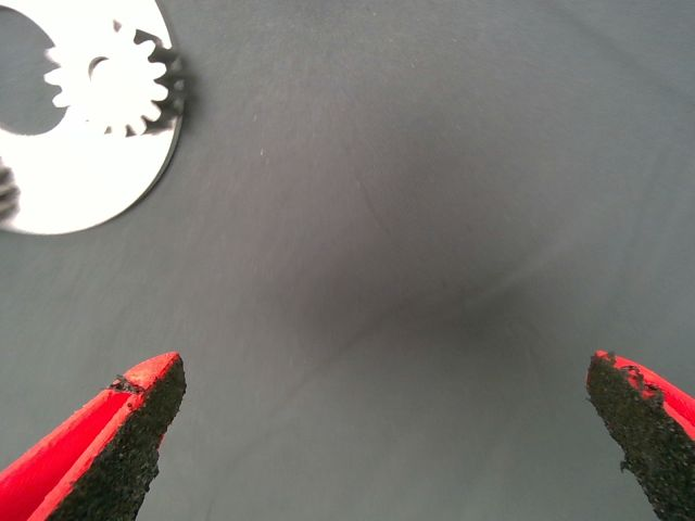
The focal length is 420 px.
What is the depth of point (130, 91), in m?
0.160
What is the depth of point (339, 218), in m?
0.210
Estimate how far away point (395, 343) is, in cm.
23.7
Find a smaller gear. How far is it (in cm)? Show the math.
Position in the image: (122, 84)
Edges: (61, 107), (178, 57)
Span in pixels = sqrt((178 - 61)^2 + (107 - 57)^2) = 127 px
Physical span: about 5.1 cm
Distance from the camera = focal length * physical span / span in pixels = 420 * 5.1 / 127 = 16.9 cm
